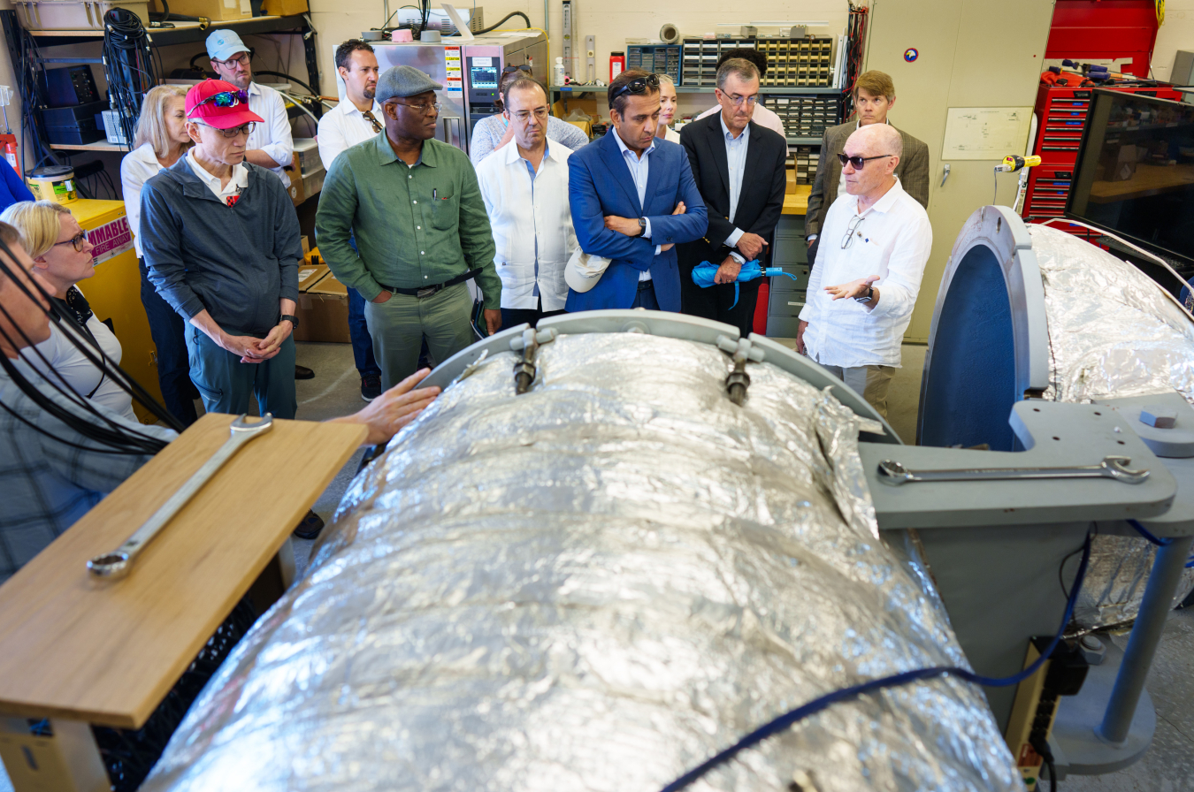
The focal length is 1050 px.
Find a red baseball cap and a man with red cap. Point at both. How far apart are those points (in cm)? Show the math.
Red baseball cap: at (214, 109), depth ≈ 322.8 cm
Man with red cap: at (227, 255), depth ≈ 336.0 cm
Gap in the image plane ≈ 43.6 cm
Depth gap = 336.0 − 322.8 = 13.2 cm
Distance = √(gap in the image plane² + depth gap²) = √(43.6² + 13.2²) = 45.6 cm
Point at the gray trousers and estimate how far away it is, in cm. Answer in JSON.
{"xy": [417, 326], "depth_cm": 372.5}
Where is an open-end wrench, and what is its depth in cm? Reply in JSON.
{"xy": [998, 474], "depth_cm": 203.5}
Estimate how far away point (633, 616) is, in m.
1.596
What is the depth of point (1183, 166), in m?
4.050
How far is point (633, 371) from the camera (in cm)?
195.5
